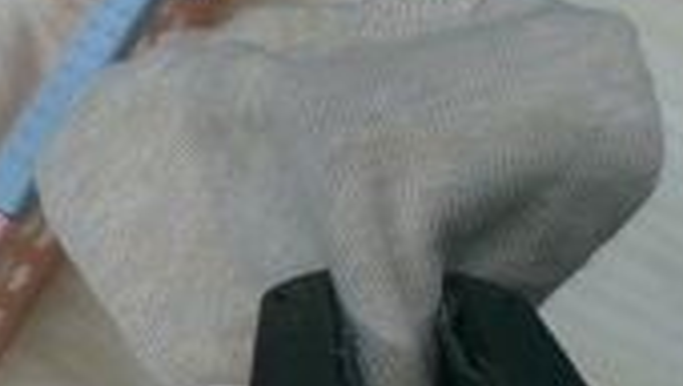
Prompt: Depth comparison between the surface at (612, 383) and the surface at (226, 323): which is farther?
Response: The surface at (612, 383) lies farther out.

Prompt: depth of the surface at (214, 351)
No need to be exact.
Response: I'd estimate 130 mm.

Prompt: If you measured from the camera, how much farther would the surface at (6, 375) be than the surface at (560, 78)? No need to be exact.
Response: 149 mm, approximately.

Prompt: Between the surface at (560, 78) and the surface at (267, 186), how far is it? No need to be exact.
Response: Estimated: 42 mm.

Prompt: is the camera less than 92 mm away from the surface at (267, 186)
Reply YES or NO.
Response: NO

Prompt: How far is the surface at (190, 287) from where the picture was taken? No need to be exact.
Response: 132 mm.

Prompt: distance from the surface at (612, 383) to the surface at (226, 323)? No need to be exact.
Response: Somewhere around 172 mm.

